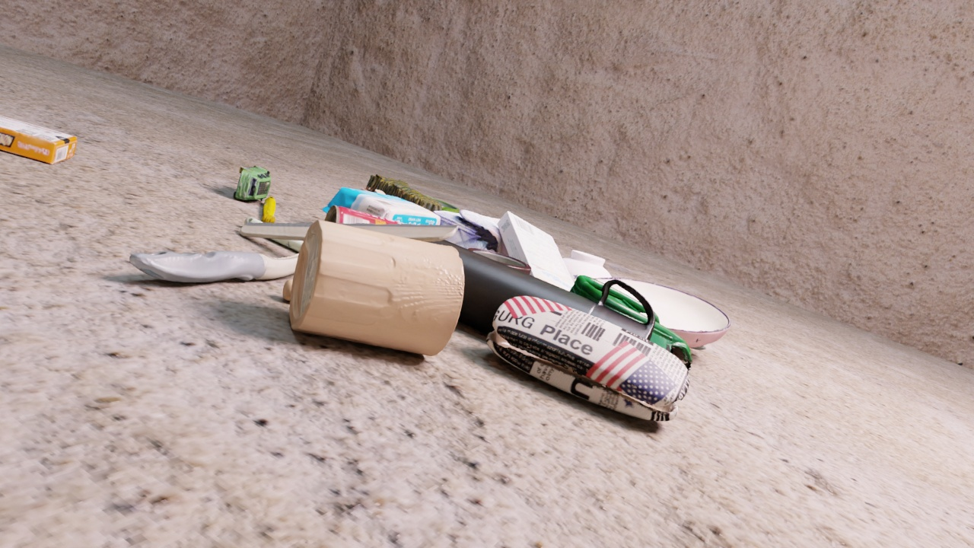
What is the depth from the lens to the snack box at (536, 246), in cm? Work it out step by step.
Opposite edges: (499, 220), (574, 282)
Real size parallel to the image plane ≈ 12.5 cm
Apparent size = √((574 − 499)² + (282 − 220)²) = 97 px
Focal length ≈ 700 px
Distance from the camera = focal length × real size / apparent size = 700 × 12.5 / 97 = 90.2 cm
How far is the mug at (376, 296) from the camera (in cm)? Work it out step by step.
Opposite edges: (294, 272), (462, 304)
Real size parallel to the image plane ≈ 12.8 cm
Apparent size = √((462 − 294)² + (304 − 272)²) = 171 px
Distance from the camera = focal length × real size / apparent size = 700 × 12.8 / 171 = 52.4 cm
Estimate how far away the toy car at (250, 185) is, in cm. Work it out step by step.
Opposite edges: (237, 184), (270, 184)
Real size parallel to the image plane ≈ 4.4 cm
Apparent size = 270 − 237 = 33 px
Distance from the camera = focal length × real size / apparent size = 700 × 4.4 / 33 = 93.3 cm
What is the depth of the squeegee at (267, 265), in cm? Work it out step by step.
Opposite edges: (129, 261), (454, 228)
Real size parallel to the image plane ≈ 26.9 cm
Apparent size = √((454 − 129)² + (261 − 228)²) = 327 px
Distance from the camera = focal length × real size / apparent size = 700 × 26.9 / 327 = 57.6 cm
